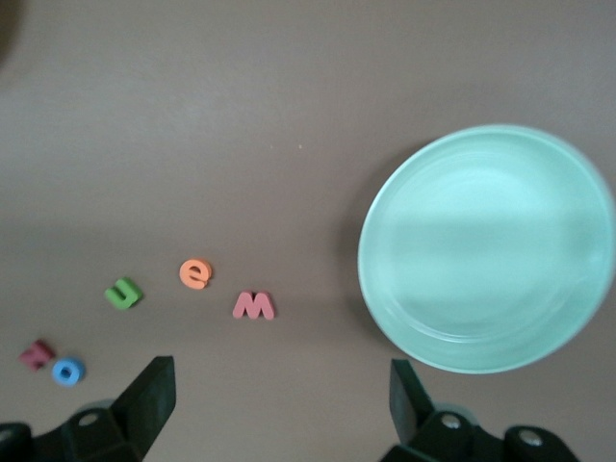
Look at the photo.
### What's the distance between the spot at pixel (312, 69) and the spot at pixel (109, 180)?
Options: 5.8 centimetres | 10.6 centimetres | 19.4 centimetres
19.4 centimetres

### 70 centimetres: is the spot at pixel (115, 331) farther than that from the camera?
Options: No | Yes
No

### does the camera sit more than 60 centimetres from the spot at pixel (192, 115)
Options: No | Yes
No

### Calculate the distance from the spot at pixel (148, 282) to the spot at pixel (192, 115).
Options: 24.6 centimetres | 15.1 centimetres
15.1 centimetres

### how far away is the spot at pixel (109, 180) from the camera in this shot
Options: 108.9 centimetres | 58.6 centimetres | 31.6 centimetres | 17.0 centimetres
31.6 centimetres

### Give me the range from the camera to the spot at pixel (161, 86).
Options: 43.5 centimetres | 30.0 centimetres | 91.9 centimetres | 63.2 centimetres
30.0 centimetres

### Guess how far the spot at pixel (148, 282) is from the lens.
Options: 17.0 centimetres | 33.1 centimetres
33.1 centimetres

